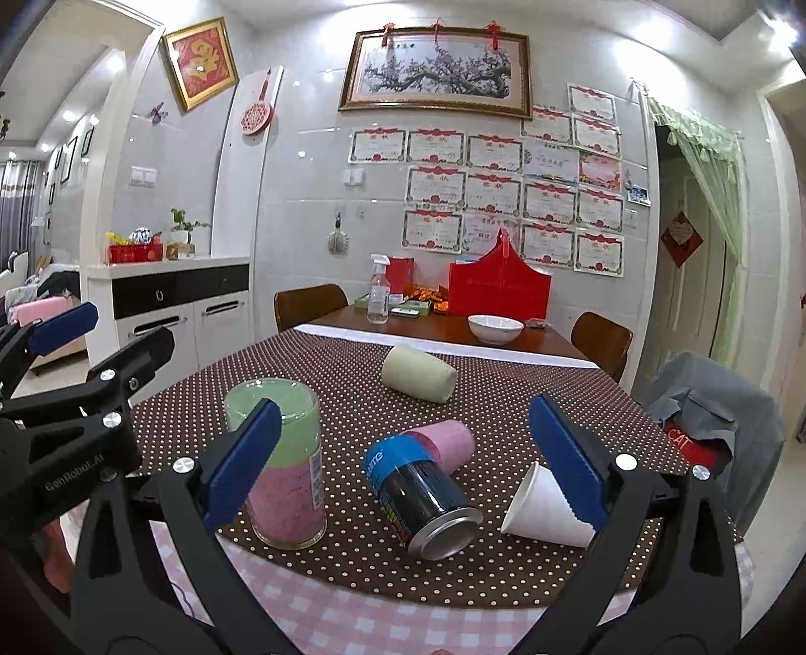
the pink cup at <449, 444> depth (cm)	29.1
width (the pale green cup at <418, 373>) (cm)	7.6
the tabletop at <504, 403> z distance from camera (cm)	49.3
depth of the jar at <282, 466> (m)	0.173
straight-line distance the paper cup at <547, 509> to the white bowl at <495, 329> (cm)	65.5
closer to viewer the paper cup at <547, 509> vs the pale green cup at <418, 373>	paper cup
